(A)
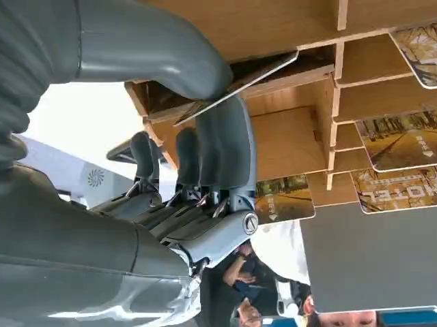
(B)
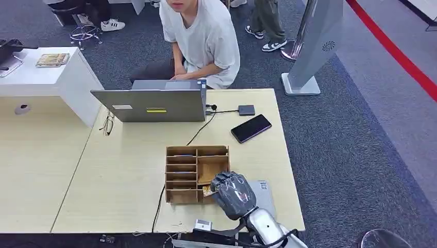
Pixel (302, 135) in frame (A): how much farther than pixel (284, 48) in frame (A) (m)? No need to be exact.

approx. 0.09 m

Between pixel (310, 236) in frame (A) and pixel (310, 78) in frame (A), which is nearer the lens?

pixel (310, 78) in frame (A)

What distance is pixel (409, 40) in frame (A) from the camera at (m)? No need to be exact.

approx. 0.12 m

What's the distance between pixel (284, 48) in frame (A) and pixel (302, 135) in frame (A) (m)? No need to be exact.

approx. 0.10 m

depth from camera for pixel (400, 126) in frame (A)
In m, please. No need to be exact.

approx. 0.16 m

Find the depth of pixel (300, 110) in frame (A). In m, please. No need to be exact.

approx. 0.22 m

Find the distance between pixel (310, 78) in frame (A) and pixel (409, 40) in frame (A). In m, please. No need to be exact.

approx. 0.04 m

